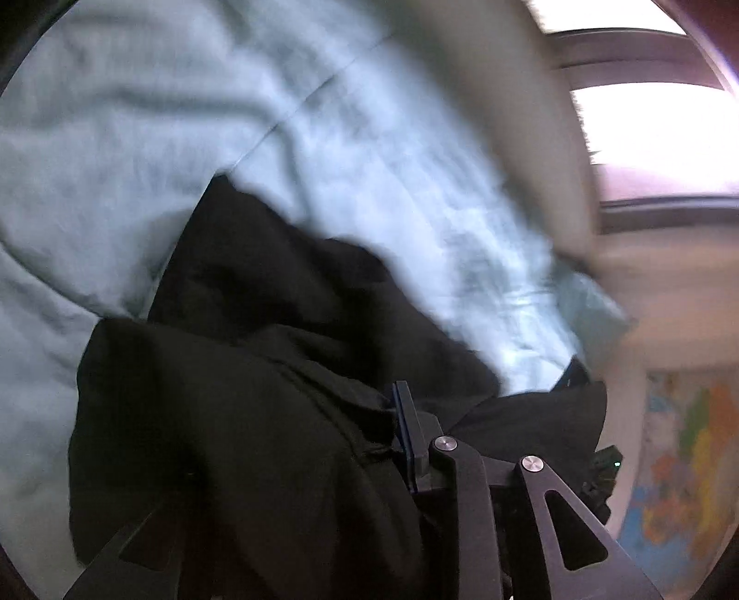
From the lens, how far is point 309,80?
0.209m

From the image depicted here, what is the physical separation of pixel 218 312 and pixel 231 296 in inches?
0.51

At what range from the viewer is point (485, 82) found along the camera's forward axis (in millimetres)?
390

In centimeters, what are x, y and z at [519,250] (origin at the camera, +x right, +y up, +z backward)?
(37.1, 14.9, -59.7)

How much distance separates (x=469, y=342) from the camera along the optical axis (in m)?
0.455

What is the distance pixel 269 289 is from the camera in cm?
16.6

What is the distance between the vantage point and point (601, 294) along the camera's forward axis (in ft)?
2.189

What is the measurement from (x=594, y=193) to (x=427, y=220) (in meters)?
0.711

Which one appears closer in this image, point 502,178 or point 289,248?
point 289,248

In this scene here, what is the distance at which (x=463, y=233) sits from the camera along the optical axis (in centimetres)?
43.7

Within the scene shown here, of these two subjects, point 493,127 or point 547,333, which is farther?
point 547,333

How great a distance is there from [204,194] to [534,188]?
2.387ft

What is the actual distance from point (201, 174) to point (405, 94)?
1.056 feet

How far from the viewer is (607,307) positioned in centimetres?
63.9

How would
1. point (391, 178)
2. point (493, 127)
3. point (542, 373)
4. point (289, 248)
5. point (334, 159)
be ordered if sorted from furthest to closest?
point (542, 373)
point (493, 127)
point (391, 178)
point (334, 159)
point (289, 248)

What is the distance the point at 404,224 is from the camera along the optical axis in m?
0.328

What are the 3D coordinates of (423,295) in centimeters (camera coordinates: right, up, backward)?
(7.7, 2.2, -36.2)

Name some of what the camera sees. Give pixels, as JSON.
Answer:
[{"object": "jacket", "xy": [259, 416]}, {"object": "pale blue quilt", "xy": [139, 139]}]
